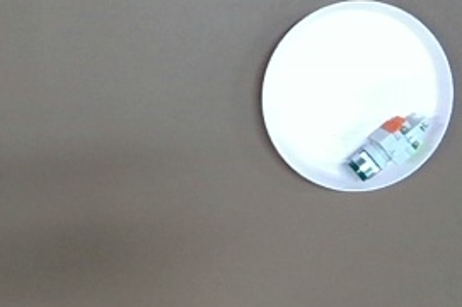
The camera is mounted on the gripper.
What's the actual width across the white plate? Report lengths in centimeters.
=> 18.4 centimeters
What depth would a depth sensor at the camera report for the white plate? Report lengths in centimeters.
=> 64.3 centimeters
